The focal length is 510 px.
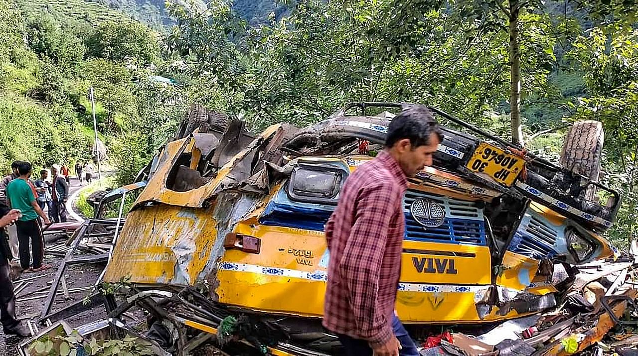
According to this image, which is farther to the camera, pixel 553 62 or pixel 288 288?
pixel 553 62

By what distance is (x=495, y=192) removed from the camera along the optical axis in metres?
3.65

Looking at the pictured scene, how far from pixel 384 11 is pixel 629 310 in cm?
404

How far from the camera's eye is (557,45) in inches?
311

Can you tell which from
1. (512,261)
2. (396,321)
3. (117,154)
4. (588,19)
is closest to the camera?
(396,321)

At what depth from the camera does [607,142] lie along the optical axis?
7223 mm

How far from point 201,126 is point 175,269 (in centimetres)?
264

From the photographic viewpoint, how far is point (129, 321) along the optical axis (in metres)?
5.20

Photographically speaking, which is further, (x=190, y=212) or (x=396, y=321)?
(x=190, y=212)

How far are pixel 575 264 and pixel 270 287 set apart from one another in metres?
2.51

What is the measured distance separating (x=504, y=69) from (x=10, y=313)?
280 inches

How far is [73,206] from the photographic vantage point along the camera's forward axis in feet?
60.0

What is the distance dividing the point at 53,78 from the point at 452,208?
39933 millimetres

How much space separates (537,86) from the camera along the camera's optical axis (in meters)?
7.94

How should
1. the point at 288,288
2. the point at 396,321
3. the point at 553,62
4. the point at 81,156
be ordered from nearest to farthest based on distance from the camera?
the point at 396,321 < the point at 288,288 < the point at 553,62 < the point at 81,156

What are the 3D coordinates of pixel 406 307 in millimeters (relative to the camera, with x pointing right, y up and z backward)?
(575, -850, -3354)

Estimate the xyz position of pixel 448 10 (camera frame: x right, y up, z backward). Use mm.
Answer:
(1859, 2407, -7375)

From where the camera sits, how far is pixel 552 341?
11.3 feet

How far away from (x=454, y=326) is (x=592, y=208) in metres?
1.42

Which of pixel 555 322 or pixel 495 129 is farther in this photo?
pixel 495 129

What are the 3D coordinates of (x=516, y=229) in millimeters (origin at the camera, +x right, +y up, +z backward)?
(1466, -382, -3814)

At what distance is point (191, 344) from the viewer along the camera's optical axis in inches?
140

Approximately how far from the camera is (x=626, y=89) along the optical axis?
7.01 metres
